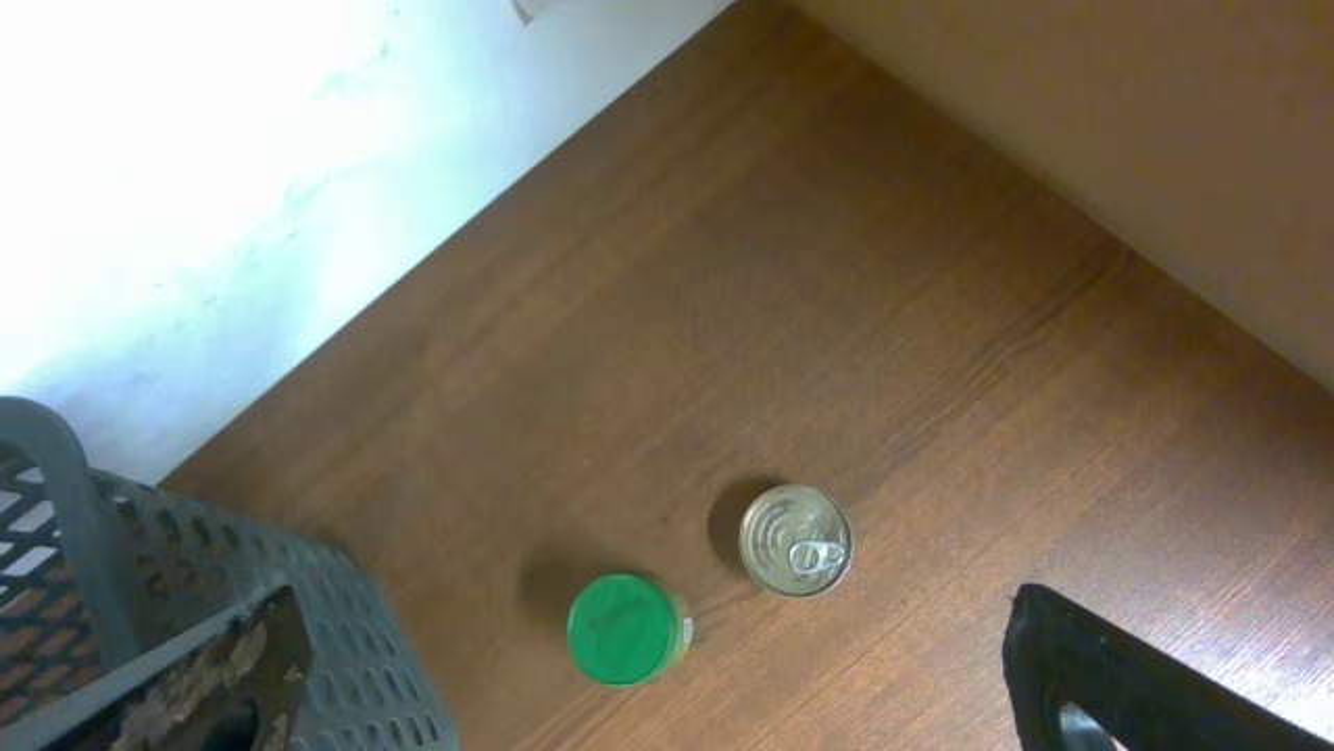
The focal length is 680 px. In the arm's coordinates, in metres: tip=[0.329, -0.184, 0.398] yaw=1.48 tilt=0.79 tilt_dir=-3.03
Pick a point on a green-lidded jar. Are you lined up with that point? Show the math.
Green-lidded jar: at (632, 626)
Spot straight below the gripper: (779, 613)
Gap right in the image ≈ -0.086 m
Gap up in the image ≈ -0.008 m
Image right, in the arm's axes = (cos(yaw), sin(yaw)) = (cos(1.48), sin(1.48)) = (0.091, 0.996)
Image up, in the arm's axes = (-sin(yaw), cos(yaw)) = (-0.996, 0.091)
Move = gap right × image right + gap up × image up = -0.086 × (0.091, 0.996) + (-0.008) × (-0.996, 0.091) = (0.000, -0.086) m
New position = tip + move = (0.329, -0.184) + (0.000, -0.086) = (0.329, -0.270) m
Length of the move = √(0.000² + (-0.086)²) = 0.086 m
Lined up (within 0.02 m)? 0.086 ≥ 0.02, so no
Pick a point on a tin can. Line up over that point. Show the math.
Tin can: at (795, 522)
Spot straight below the gripper: (779, 613)
Gap right in the image ≈ 0.015 m
Gap up in the image ≈ 0.059 m
Image right, in the arm's axes = (cos(yaw), sin(yaw)) = (cos(1.48), sin(1.48)) = (0.091, 0.996)
Image up, in the arm's axes = (-sin(yaw), cos(yaw)) = (-0.996, 0.091)
Move = gap right × image right + gap up × image up = 0.015 × (0.091, 0.996) + 0.059 × (-0.996, 0.091) = (-0.057, 0.020) m
New position = tip + move = (0.329, -0.184) + (-0.057, 0.020) = (0.272, -0.164) m
Length of the move = √((-0.057)² + 0.020²) = 0.060 m
Already lined up (within 0.02 m)? 0.060 ≥ 0.02, so no
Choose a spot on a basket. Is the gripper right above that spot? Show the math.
Basket: at (128, 560)
Spot straight below the gripper: (779, 613)
Gap right in the image ≈ -0.274 m
Gap up in the image ≈ 0.020 m
Image right, in the arm's axes = (cos(yaw), sin(yaw)) = (cos(1.48), sin(1.48)) = (0.091, 0.996)
Image up, in the arm's axes = (-sin(yaw), cos(yaw)) = (-0.996, 0.091)
Move = gap right × image right + gap up × image up = -0.274 × (0.091, 0.996) + 0.020 × (-0.996, 0.091) = (-0.045, -0.271) m
New position = tip + move = (0.329, -0.184) + (-0.045, -0.271) = (0.284, -0.455) m
Length of the move = √((-0.045)² + (-0.271)²) = 0.275 m
Lined up (within 0.02 m)? 0.275 ≥ 0.02, so no
